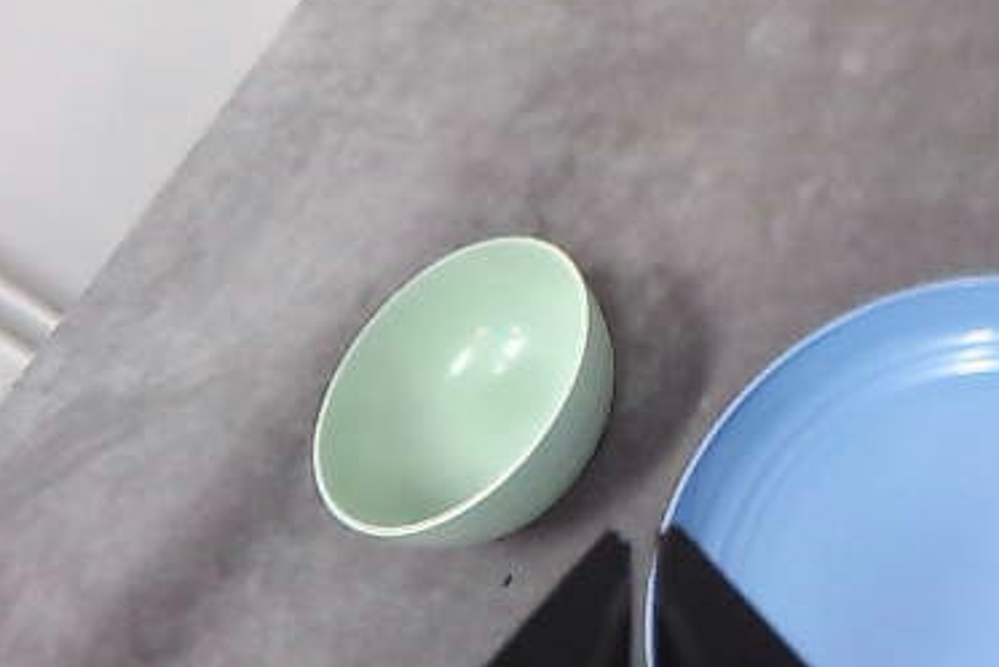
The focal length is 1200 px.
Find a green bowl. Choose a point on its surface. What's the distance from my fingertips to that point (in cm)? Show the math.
Where the fingertips would meet: at (647, 570), depth ≈ 12.3 cm
Green bowl: at (464, 411), depth ≈ 54.1 cm
Forward = object depth - fingertip depth = 54.1 - 12.3 = 41.8 cm
Right of the fingertips ≈ -7.9 cm
Down from the fingertips ≈ 2.9 cm
Total distance = sqrt(forward^2 + right^2 + down^2) = sqrt(41.8^2 + (-7.9)^2 + 2.9^2) = 42.6 cm
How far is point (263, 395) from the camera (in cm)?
63.9
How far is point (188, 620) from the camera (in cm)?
56.4
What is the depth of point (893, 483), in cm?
40.2
